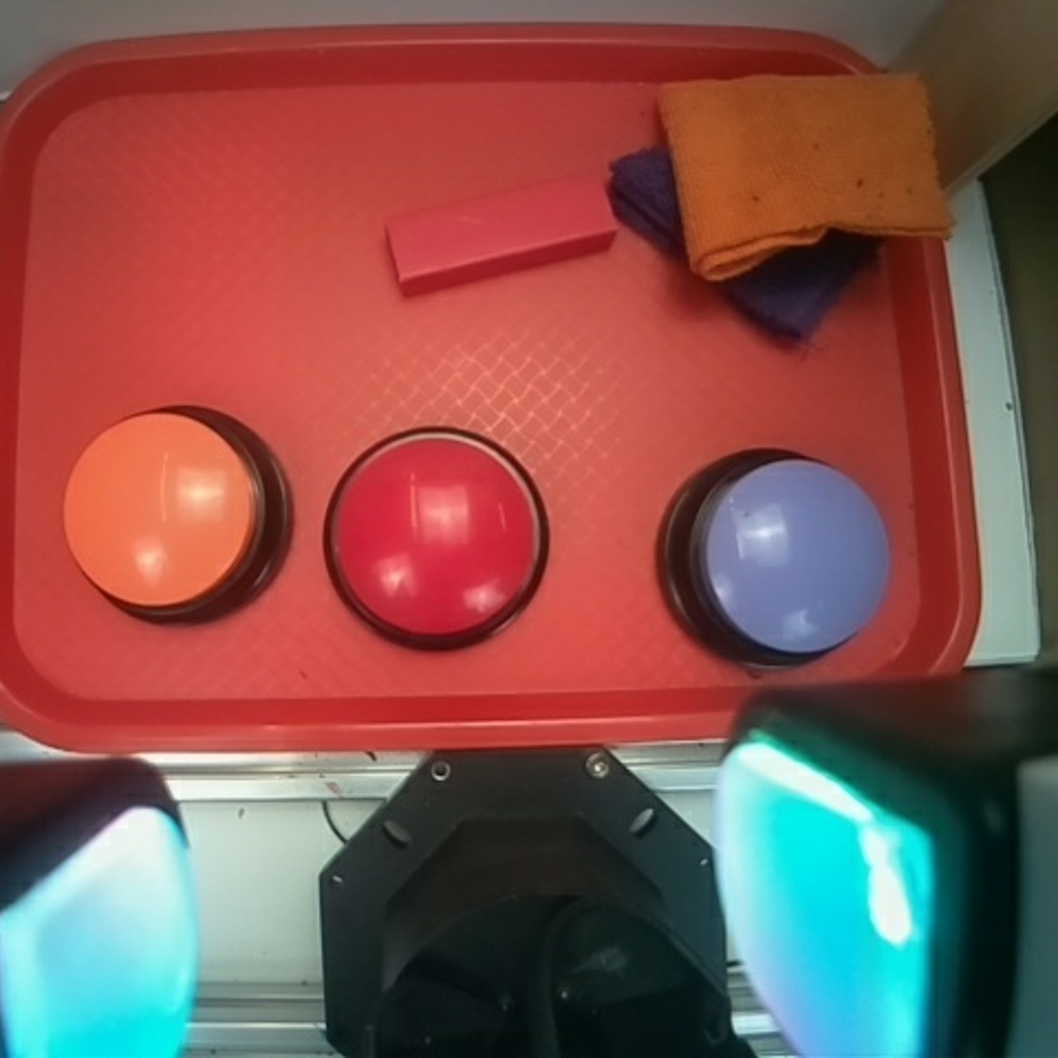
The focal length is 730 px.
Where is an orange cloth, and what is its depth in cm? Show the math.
Pixel: (785, 159)
Endpoints: (679, 185), (930, 137)
Size in pixels = √((930 - 679)² + (185 - 137)²) = 256 px
True size ≈ 10.3 cm
Depth = focal length × true size / size in pixels = 730 × 10.3 / 256 = 29.4 cm
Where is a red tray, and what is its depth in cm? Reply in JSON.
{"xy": [192, 192], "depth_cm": 33.2}
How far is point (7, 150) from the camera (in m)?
0.33
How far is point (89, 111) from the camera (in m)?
0.34
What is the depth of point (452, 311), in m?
0.33
